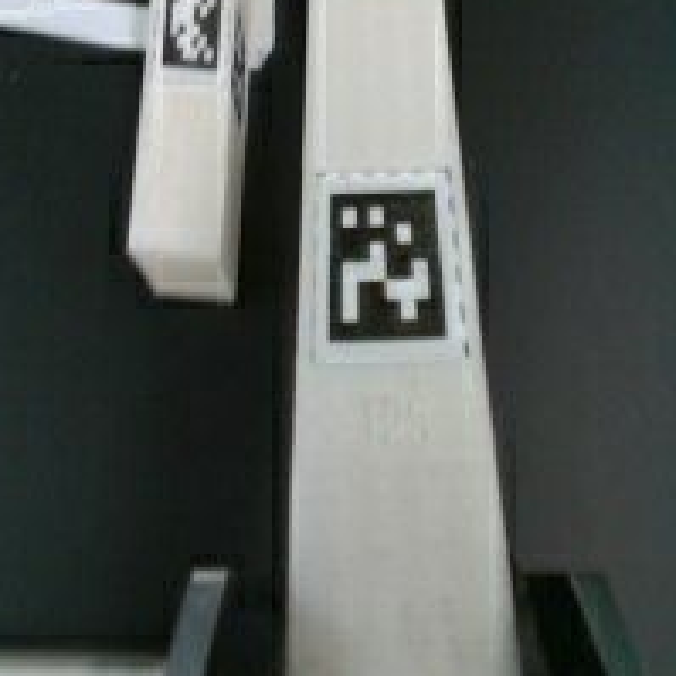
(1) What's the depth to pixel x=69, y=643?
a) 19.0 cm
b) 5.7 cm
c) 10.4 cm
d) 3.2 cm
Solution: a)
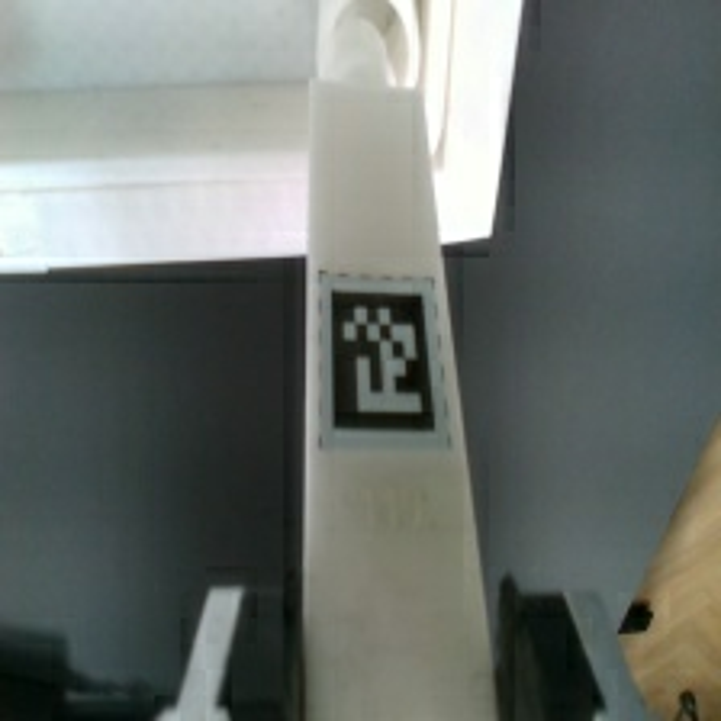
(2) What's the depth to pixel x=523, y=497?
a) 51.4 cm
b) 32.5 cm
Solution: b)
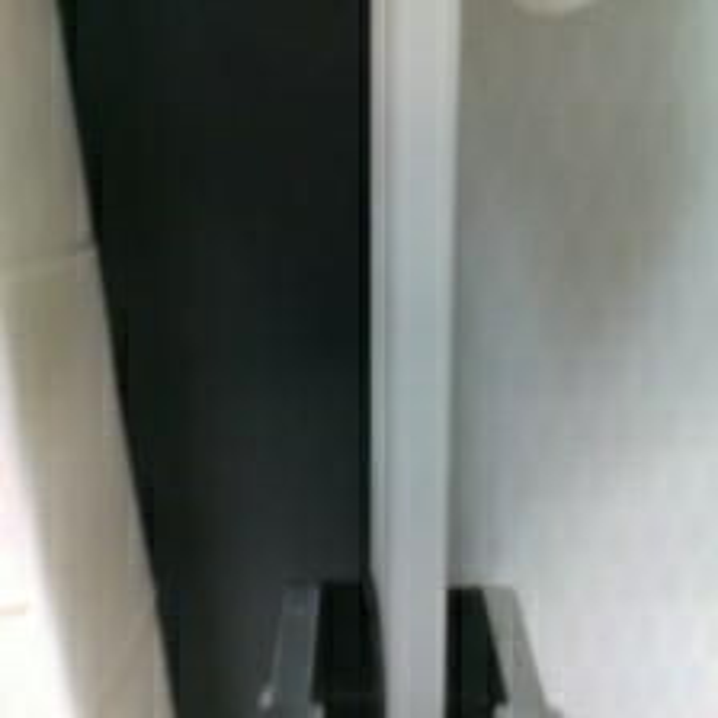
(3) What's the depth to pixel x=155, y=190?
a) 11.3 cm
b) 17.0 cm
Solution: a)
